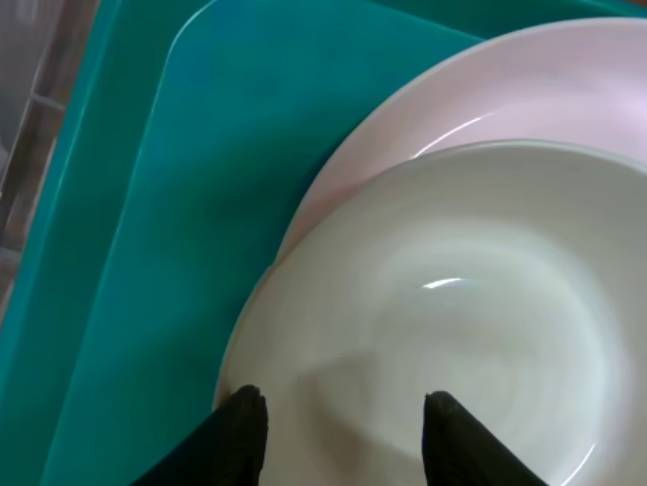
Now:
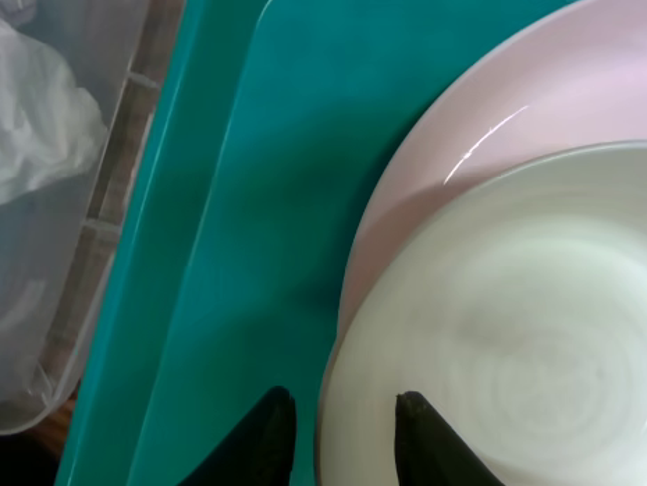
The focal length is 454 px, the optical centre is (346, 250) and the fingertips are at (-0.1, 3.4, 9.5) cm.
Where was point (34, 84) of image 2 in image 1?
out of view
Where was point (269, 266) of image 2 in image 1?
[185, 288]
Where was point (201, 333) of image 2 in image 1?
[112, 359]
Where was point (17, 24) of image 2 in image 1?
out of view
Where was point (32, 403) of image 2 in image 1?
out of view
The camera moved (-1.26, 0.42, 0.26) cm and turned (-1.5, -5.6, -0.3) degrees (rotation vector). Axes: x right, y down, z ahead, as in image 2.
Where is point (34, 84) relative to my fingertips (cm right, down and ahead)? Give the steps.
In image 1: out of view, so can't triangulate
Estimated depth ≈ 11.7 cm
Right of the camera ≈ -8.2 cm
Down from the camera ≈ -4.4 cm
Offset = (right, down, depth) − fingertips = (-8.2, -4.4, 11.7) − (-0.1, 3.4, 9.5) = (-8.1, -7.8, 2.2) cm
Would the fingertips close on that exact spot? no
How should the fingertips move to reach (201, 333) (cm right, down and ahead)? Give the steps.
In image 1: (112, 359)
Lens distortion: small
With the camera's turn undone = (112, 359) rotated by (1.5, 5.6, 0.3) degrees = (166, 341)
Shift in x = 166 − 201 = -35 px
Pixels from centre = 166 − 346 = -180 px
Depth = (focal length × move right − pixels from centre × move ahead) / shift = (454 × (-1.26) − (-180) × 0.26) / (-35) = (-572.04 − (-46.8)) / (-35) = -525.24 / (-35) = 15.0 cm
Right of the camera = (x − centre x) × depth / focal length = (201 − 346) × 15.0 / 454 = -4.8 cm
Down from the camera = (y − centre y) × depth / focal length = (333 − 250) × 15.0 / 454 = 2.7 cm
Offset = (right, down, depth) − fingertips = (-4.8, 2.7, 15.0) − (-0.1, 3.4, 9.5) = (-4.7, -0.7, 5.5) cm
Would the fingertips close on that exact spot? no
